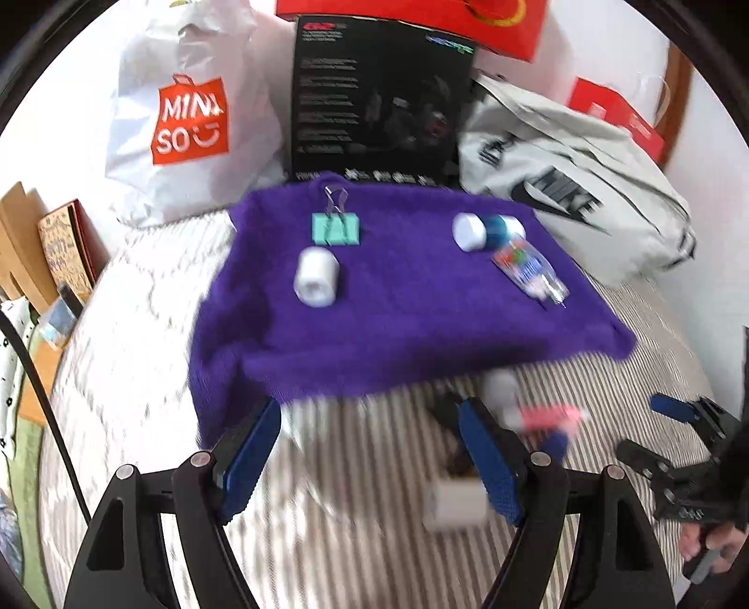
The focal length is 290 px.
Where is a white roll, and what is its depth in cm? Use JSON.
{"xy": [316, 277], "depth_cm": 19.9}
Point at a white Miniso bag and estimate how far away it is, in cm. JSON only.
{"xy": [187, 113], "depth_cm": 16.8}
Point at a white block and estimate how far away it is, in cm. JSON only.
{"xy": [457, 508], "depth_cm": 12.0}
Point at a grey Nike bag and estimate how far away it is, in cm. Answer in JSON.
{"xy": [576, 188], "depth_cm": 25.8}
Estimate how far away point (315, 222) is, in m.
0.25
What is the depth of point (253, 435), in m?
0.08
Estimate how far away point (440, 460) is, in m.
0.16
